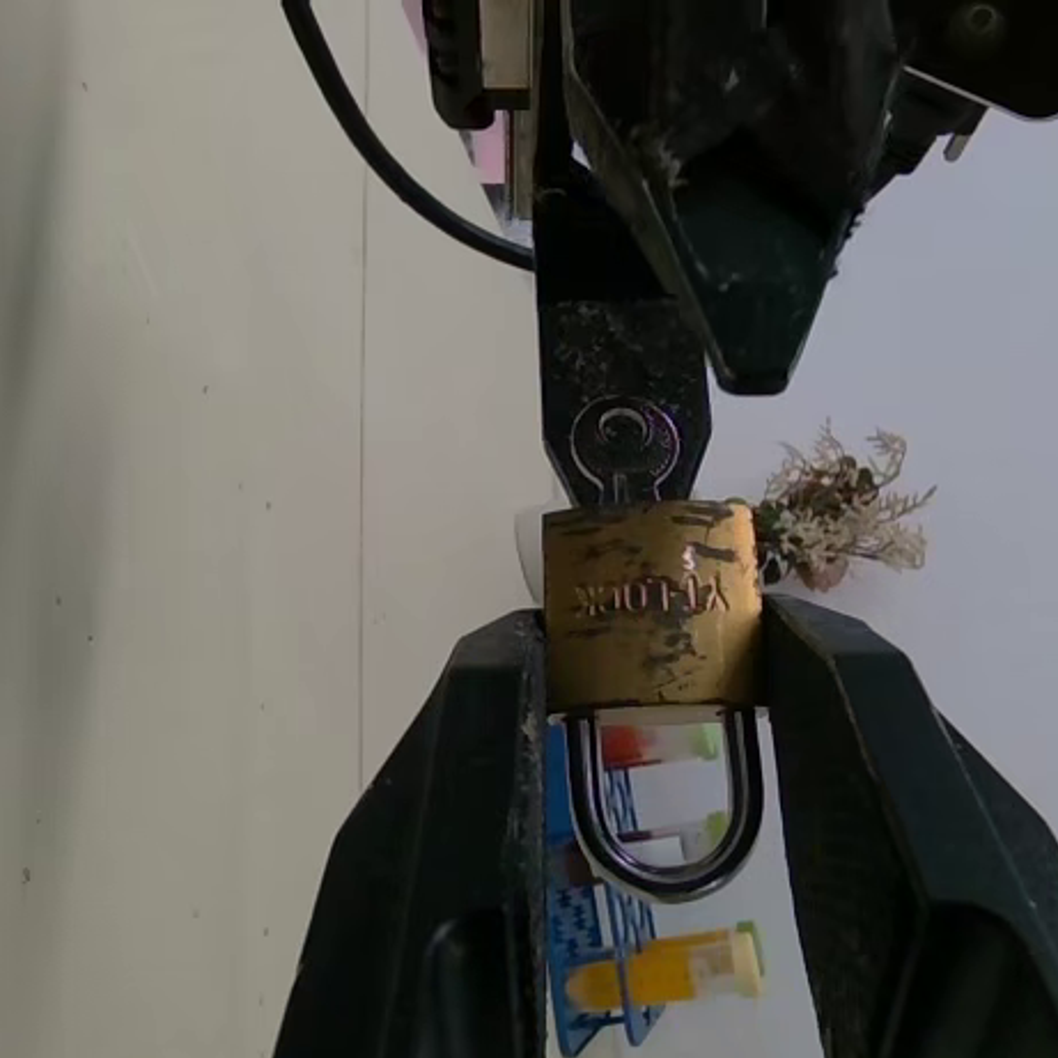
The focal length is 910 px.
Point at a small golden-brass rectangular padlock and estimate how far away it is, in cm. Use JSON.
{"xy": [652, 602], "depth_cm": 9.8}
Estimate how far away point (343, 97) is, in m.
0.208
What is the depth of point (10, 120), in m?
0.235
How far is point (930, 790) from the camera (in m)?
0.066
